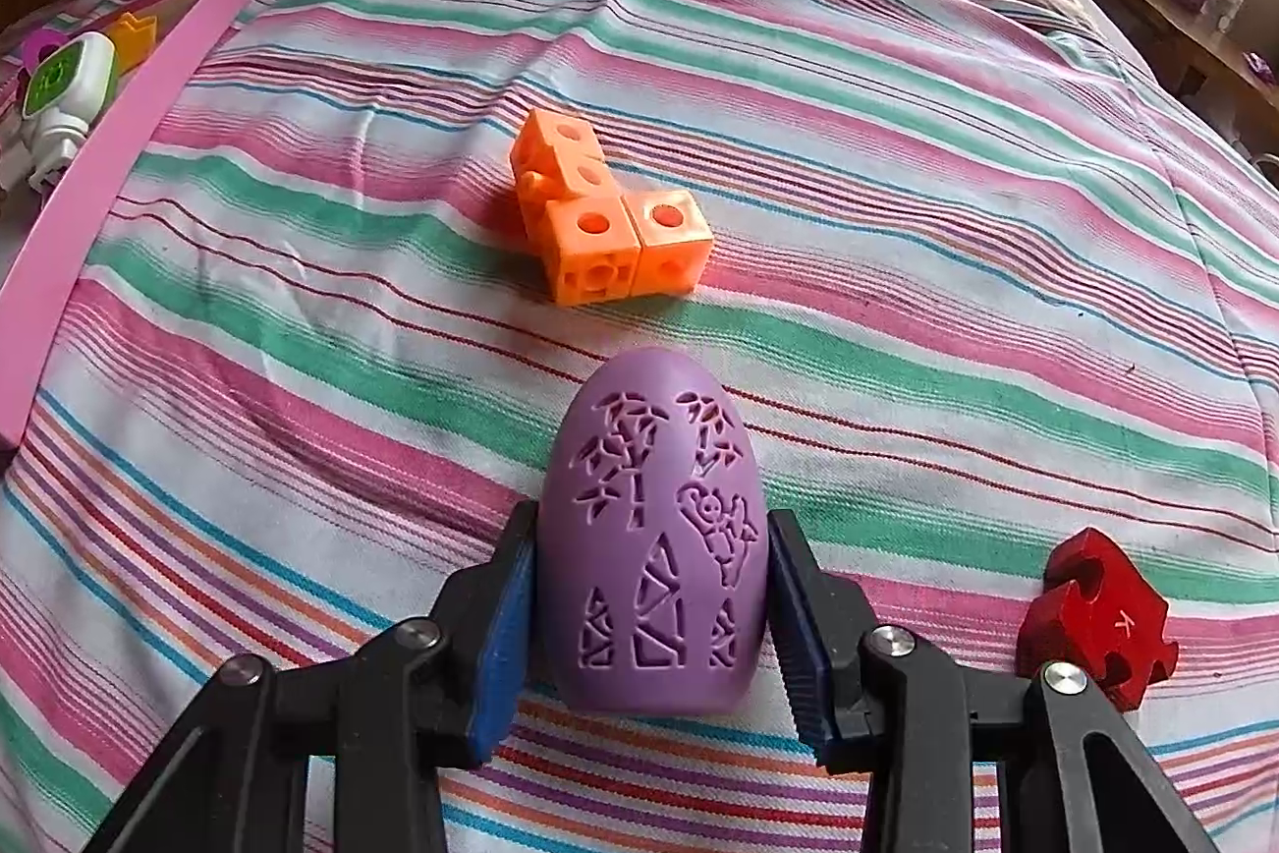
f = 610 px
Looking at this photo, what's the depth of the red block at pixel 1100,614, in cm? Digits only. 10.1
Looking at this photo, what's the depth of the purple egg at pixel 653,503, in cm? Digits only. 9.9
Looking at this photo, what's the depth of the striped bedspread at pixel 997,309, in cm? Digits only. 17.0
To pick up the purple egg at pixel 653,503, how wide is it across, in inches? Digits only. 1.6
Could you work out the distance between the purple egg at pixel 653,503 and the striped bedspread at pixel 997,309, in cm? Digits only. 13.7
